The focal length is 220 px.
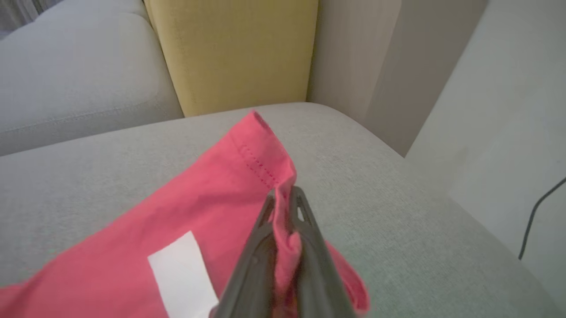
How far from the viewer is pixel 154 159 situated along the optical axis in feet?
0.862

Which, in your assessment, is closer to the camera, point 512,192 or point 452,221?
point 452,221

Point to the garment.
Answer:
[212, 194]

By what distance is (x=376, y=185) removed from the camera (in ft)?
0.849

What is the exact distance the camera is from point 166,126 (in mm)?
328

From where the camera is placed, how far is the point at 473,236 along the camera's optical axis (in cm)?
21.6

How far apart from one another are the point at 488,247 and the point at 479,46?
1.615 ft

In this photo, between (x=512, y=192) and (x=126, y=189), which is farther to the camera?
(x=512, y=192)

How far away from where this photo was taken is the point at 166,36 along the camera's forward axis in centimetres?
39.3

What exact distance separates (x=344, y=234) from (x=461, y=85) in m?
0.558

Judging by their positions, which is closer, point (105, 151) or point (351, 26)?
point (105, 151)

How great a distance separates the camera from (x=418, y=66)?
437 millimetres

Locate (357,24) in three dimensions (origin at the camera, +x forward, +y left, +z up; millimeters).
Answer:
(392, -136, 279)

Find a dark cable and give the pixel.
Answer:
(530,221)

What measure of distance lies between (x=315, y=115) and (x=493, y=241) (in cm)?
29.5

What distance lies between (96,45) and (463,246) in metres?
0.952

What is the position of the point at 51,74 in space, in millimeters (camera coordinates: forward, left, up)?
(461, 523, 230)

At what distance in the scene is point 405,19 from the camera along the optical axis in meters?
0.345

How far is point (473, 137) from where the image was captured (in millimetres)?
526
